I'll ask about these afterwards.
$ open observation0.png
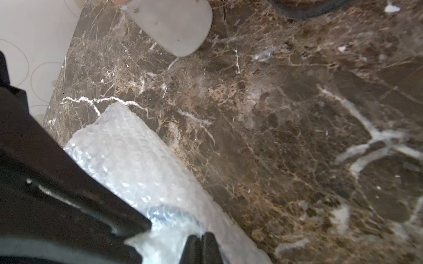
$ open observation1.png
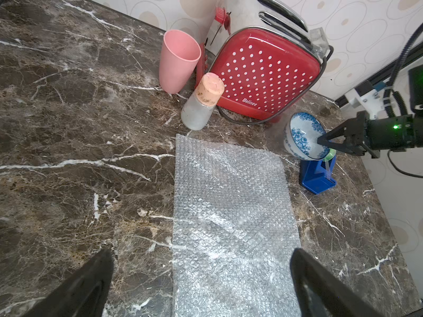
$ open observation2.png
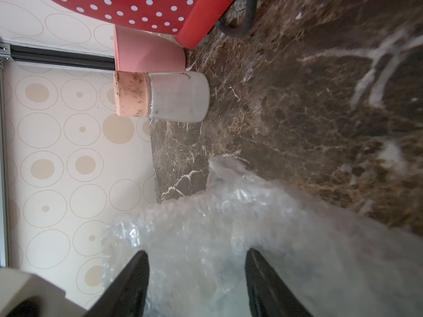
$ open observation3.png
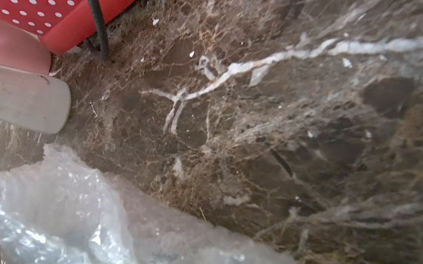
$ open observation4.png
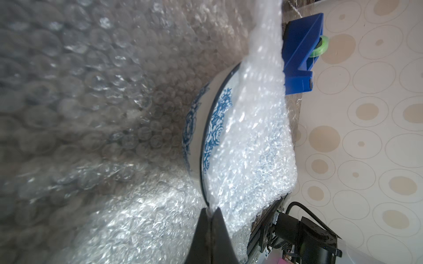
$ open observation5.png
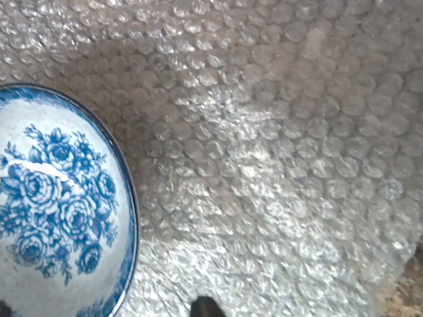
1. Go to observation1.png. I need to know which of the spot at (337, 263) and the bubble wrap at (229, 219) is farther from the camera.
It's the spot at (337, 263).
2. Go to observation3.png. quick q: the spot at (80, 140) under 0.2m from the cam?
no
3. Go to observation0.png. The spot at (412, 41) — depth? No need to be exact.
I'd estimate 0.12m.
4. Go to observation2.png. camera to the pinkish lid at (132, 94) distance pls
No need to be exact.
It's roughly 0.19m from the lens.
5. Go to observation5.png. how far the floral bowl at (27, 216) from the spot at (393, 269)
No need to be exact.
I get 0.18m.
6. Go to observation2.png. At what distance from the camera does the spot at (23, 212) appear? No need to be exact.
Looks like 0.47m.
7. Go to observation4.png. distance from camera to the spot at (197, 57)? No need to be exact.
Looks like 0.13m.
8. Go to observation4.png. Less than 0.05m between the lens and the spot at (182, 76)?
no
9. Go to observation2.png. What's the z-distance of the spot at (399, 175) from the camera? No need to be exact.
0.09m.
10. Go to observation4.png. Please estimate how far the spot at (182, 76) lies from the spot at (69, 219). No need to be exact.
Just about 0.11m.
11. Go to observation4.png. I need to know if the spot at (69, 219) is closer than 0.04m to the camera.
no
